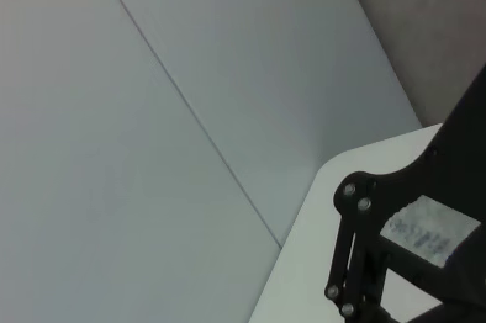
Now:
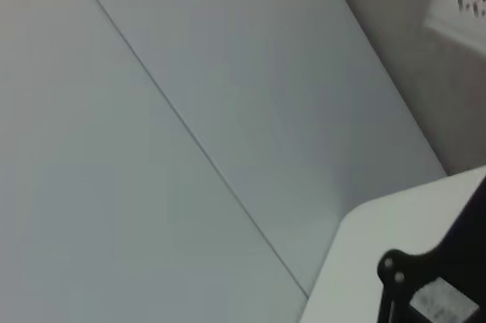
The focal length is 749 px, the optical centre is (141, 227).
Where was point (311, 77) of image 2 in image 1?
[290, 18]
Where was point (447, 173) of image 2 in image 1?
[422, 124]
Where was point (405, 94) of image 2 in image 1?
[384, 43]
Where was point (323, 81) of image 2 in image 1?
[303, 24]
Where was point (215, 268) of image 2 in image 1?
[186, 212]
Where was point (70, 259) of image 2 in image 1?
[32, 196]
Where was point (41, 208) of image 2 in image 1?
[0, 139]
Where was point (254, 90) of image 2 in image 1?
[231, 28]
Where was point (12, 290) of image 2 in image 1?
out of view
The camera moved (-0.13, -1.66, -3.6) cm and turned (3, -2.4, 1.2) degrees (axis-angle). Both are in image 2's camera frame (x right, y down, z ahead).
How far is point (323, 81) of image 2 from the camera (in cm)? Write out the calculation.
Same point in image 1: (303, 24)
Lens distortion: small
Corrected for the turn = (303, 24) rotated by (-3, 2.4, -1.2) degrees = (330, 60)
Disparity in y = 60 − 81 = -21 px
Pixels from centre = 60 − 227 = -167 px
Depth = (focal length × move down − pixels from centre × move ahead) / disparity = (749 × (-1.66) − (-167) × (-3.6)) / (-21) = (-1243.34 − 601.2) / (-21) = -1844.54 / (-21) = 87.8 cm
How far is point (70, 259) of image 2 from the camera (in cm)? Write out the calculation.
Same point in image 1: (32, 196)
Lens distortion: small
Corrected for the turn = (32, 196) rotated by (-3, 2.4, -1.2) degrees = (64, 237)
Disparity in y = 237 − 259 = -22 px
Pixels from centre = 237 − 227 = 10 px
Depth = (focal length × move down − pixels from centre × move ahead) / disparity = (749 × (-1.66) − 10 × (-3.6)) / (-22) = (-1243.34 − (-36)) / (-22) = -1207.34 / (-22) = 54.9 cm
